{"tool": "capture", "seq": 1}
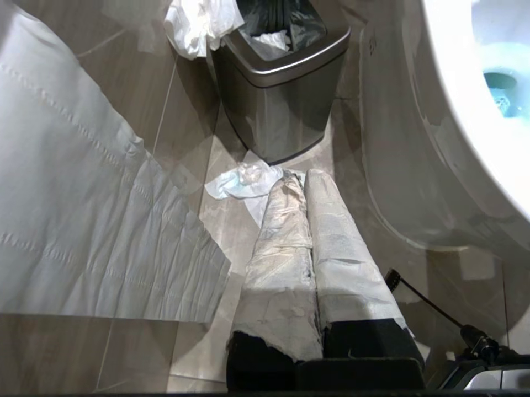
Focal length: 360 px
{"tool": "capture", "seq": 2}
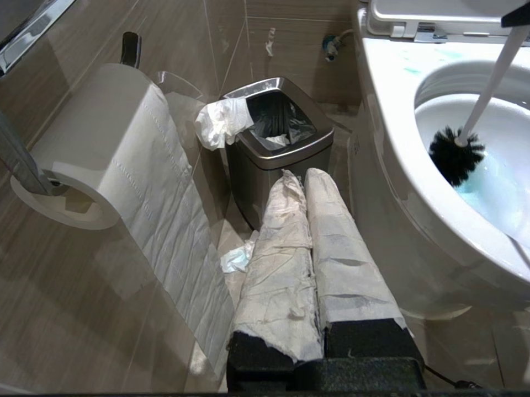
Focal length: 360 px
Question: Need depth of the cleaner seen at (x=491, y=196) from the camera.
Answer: 636 mm

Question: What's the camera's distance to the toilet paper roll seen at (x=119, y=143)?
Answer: 227 mm

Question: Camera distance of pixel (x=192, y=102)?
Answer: 627 mm

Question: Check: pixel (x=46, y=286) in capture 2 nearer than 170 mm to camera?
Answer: no

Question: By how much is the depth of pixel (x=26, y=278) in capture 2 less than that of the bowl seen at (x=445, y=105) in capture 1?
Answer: 62 mm

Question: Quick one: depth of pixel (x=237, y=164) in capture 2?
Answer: 750 mm

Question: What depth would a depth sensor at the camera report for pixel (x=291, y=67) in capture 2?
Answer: 1123 mm

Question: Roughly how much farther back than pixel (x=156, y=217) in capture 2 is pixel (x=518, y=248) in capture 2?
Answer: 105 mm

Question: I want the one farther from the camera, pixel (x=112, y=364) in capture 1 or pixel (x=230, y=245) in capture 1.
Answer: pixel (x=230, y=245) in capture 1

